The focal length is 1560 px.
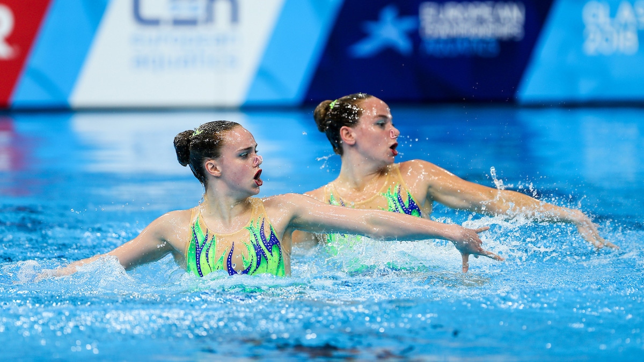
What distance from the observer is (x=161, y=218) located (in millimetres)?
7449

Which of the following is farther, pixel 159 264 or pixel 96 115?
pixel 96 115

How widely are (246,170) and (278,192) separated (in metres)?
6.29

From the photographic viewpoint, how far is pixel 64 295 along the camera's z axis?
23.7 ft

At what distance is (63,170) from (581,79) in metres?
12.8

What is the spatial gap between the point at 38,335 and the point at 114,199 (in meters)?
6.93

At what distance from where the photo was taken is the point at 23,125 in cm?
2347

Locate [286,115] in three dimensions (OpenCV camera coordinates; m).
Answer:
(-0.60, -1.11, 26.06)

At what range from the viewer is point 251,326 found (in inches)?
249

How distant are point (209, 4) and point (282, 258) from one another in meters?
18.6

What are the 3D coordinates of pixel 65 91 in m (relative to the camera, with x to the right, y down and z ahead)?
(-4.39, -1.53, 26.59)

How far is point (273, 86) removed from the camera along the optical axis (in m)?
27.3

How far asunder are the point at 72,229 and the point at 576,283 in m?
4.79

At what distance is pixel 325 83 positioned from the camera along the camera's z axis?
27.1 m

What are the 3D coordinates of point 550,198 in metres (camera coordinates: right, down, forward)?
(1.82, 0.14, 12.37)

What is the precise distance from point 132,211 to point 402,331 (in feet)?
21.0

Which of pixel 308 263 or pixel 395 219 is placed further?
pixel 308 263

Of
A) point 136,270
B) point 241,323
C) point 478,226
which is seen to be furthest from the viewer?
point 478,226

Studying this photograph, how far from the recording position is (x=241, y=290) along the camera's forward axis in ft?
23.4

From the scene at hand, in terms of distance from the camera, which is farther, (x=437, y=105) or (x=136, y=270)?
(x=437, y=105)

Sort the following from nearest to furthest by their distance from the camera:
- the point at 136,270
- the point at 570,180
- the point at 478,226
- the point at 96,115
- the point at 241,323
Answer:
the point at 241,323 < the point at 136,270 < the point at 478,226 < the point at 570,180 < the point at 96,115

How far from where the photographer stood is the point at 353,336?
6.07 m

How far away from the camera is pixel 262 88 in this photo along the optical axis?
27.2 meters
